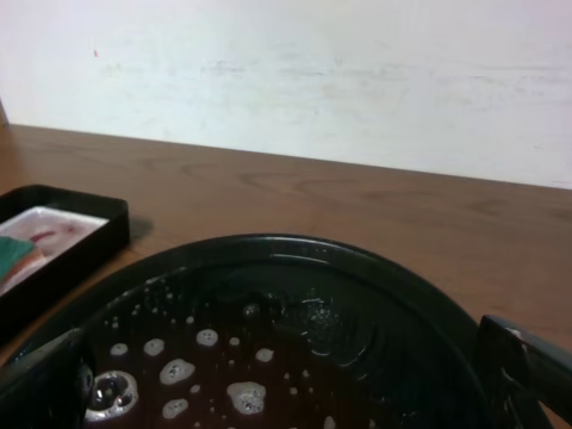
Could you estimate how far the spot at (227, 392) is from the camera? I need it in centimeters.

26.9 cm

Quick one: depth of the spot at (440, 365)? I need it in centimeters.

28.3 cm

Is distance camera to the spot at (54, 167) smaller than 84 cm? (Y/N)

Y

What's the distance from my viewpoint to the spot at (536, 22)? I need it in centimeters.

48.3 cm

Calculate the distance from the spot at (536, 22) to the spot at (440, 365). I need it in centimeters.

44.7 cm

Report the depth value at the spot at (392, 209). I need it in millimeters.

509 mm

